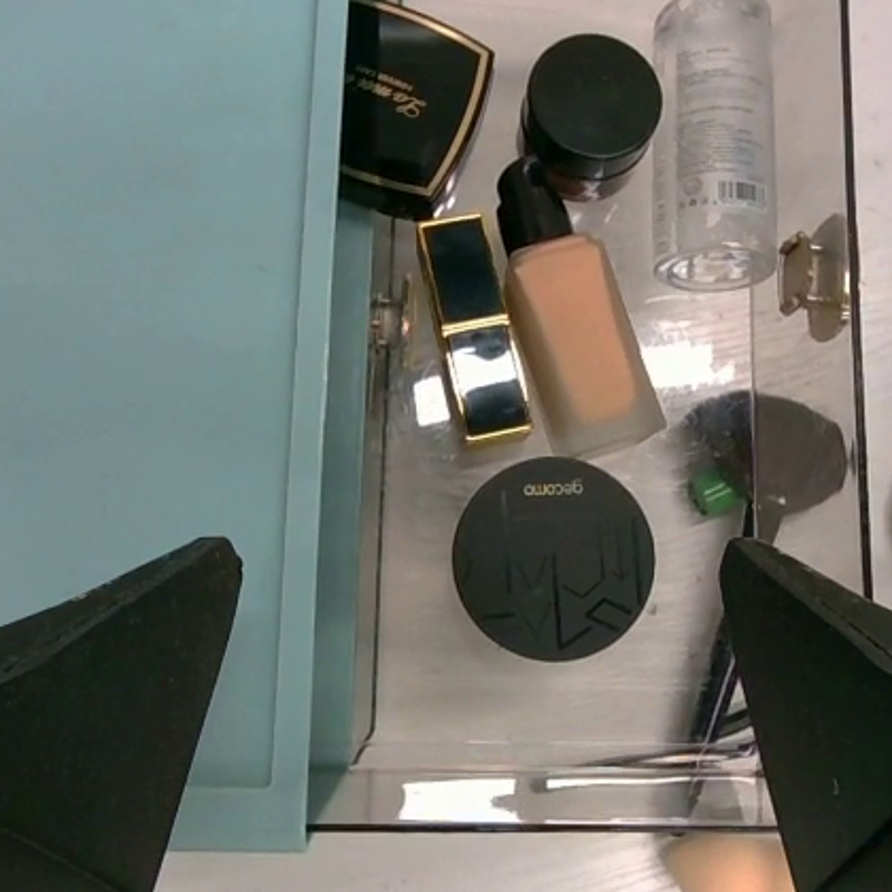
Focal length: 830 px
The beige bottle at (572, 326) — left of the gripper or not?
no
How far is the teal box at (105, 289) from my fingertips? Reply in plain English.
It's 0.132 m.
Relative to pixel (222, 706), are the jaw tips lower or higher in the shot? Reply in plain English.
In the shot, the jaw tips appear higher than pixel (222, 706).
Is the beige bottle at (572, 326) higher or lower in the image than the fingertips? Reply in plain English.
The beige bottle at (572, 326) is higher in the image.
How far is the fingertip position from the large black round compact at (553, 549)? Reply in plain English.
Something like 0.104 m.
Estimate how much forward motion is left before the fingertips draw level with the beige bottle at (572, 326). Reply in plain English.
It's 0.117 m.
